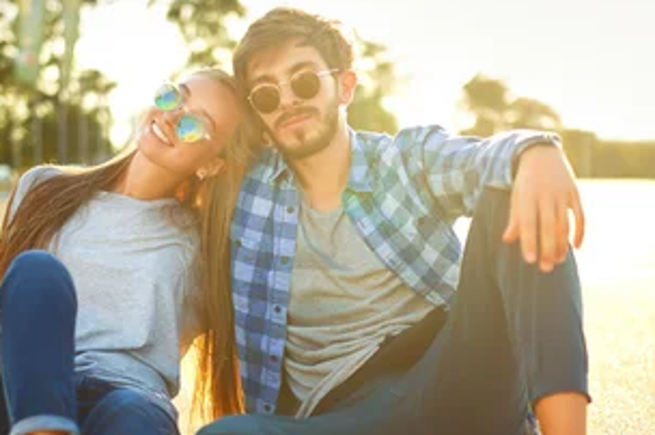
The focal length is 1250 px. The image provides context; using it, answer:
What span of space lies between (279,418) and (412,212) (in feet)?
2.44

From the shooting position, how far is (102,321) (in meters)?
3.41

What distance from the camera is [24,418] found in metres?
2.56

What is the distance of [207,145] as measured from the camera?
355cm

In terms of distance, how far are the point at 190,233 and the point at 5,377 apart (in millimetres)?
1101

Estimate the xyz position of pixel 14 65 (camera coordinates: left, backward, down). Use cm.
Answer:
(1554, -6192, -752)

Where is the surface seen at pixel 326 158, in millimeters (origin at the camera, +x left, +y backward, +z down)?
(4, -3490, -164)

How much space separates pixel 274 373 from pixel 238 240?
39 cm

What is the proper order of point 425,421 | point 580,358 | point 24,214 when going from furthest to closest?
point 24,214, point 425,421, point 580,358

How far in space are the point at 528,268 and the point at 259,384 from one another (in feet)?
3.31

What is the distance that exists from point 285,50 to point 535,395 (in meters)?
1.28

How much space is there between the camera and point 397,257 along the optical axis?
3.38 m

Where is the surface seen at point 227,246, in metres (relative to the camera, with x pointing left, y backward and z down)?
(0.28, -3.54, 0.08)

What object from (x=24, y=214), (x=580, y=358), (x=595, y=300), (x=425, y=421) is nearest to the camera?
(x=580, y=358)

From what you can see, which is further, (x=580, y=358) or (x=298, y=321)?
(x=298, y=321)

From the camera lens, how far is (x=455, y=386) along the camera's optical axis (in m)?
3.05

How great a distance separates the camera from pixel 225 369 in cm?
366

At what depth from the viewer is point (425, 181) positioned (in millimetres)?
3381

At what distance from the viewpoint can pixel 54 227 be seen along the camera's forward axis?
362 centimetres

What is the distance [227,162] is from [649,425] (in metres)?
1.94

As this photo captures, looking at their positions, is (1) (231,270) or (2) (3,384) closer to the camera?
(2) (3,384)

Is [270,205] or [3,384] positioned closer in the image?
[3,384]

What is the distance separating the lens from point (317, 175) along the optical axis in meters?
3.51
